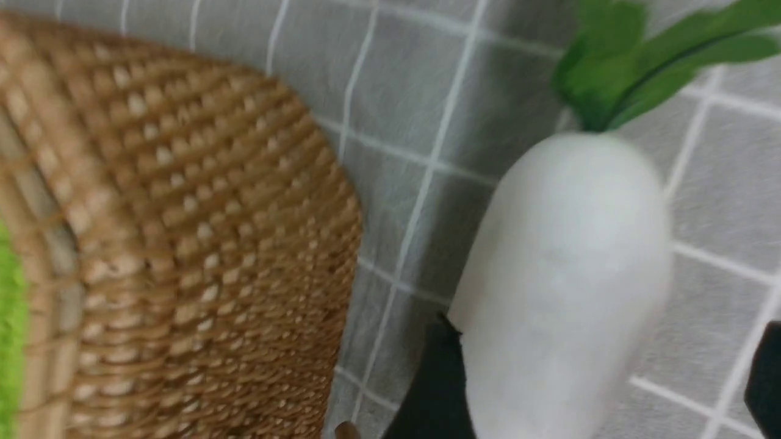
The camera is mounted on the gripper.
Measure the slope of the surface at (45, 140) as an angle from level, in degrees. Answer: 41
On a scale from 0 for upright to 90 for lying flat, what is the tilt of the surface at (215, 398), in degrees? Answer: 1
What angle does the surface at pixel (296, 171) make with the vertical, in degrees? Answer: 1
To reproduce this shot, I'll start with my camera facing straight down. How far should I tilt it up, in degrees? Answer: 22
